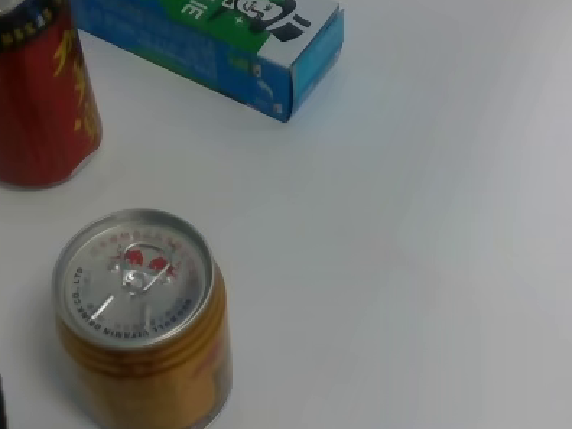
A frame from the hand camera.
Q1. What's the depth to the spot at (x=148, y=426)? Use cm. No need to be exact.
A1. 35 cm

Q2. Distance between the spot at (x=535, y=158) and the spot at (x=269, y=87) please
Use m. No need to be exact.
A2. 0.15 m

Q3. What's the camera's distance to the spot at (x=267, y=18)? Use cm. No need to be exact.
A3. 47 cm

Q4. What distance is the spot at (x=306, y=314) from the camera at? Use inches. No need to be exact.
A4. 16 in

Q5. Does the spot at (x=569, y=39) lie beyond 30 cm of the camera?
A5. yes

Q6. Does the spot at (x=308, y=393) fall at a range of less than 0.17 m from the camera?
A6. no

